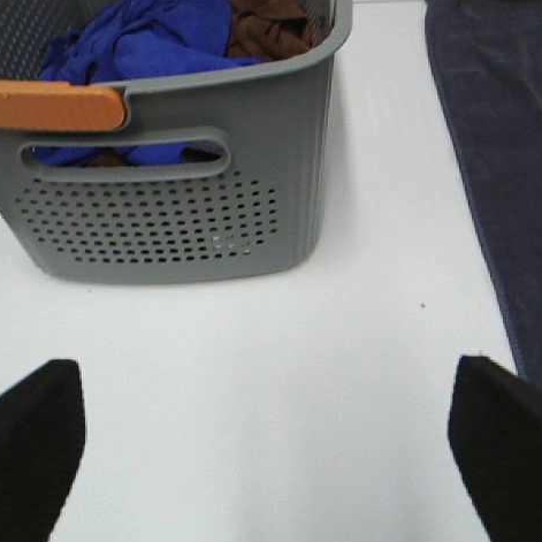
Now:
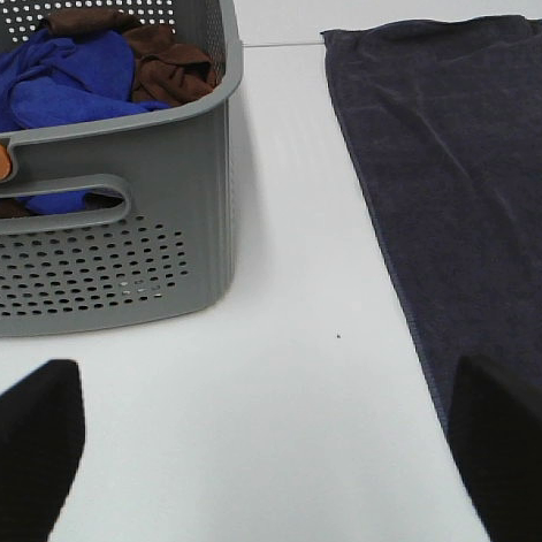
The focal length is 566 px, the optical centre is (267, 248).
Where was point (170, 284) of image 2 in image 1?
[259, 242]
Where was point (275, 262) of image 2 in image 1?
[361, 226]
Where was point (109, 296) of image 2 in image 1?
[201, 249]
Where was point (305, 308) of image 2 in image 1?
[390, 274]
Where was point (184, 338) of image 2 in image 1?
[268, 294]
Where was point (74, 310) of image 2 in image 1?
[168, 261]
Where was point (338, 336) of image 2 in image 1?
[423, 306]
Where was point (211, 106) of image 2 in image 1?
[319, 59]
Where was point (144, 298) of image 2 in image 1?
[233, 254]
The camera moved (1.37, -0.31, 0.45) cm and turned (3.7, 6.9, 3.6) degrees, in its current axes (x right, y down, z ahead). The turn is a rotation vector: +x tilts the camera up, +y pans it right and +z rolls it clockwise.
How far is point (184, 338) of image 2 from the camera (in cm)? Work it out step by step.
Match in image 1: (268, 294)
Lens distortion: small
With the camera's turn undone = (268, 294) rotated by (-3.7, -6.9, -3.6) degrees = (203, 334)
Disparity in x = 203 - 184 = 19 px
Pixels from centre = 203 - 267 = -64 px
Depth = (focal length * move right - pixels from centre * move ahead) / disparity = (566 * 1.37 - (-64) * 0.45) / 19 = (775.42 - (-28.8)) / 19 = 804.22 / 19 = 42.3 cm
